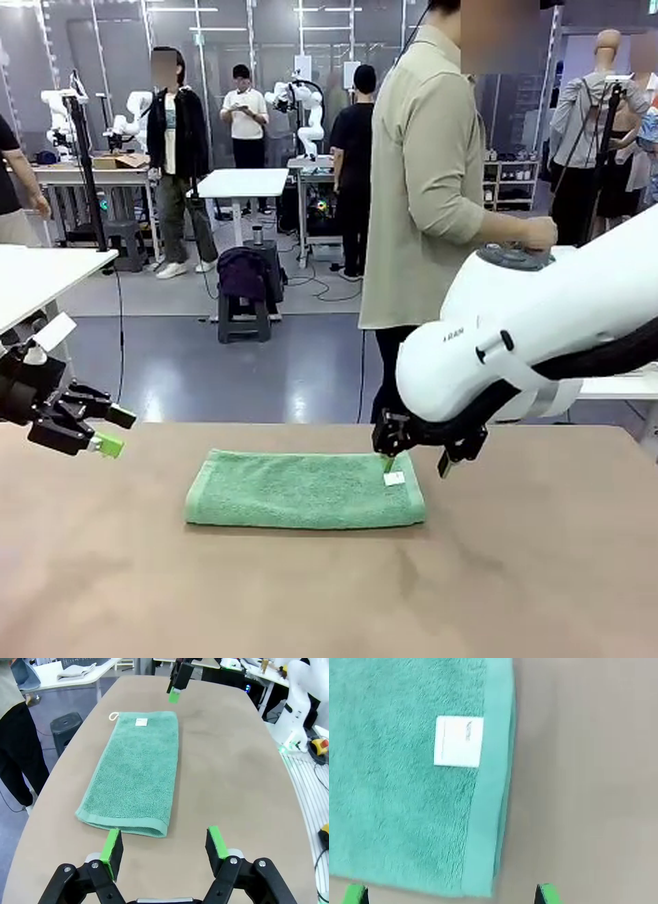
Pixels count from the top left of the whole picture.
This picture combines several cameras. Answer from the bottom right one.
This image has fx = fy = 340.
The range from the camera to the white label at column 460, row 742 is 0.219 m.
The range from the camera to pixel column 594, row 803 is 0.224 m.
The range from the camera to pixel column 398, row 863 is 0.229 m.
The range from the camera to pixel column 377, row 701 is 0.223 m.
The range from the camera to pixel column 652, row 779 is 0.222 m.
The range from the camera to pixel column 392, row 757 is 0.225 m.
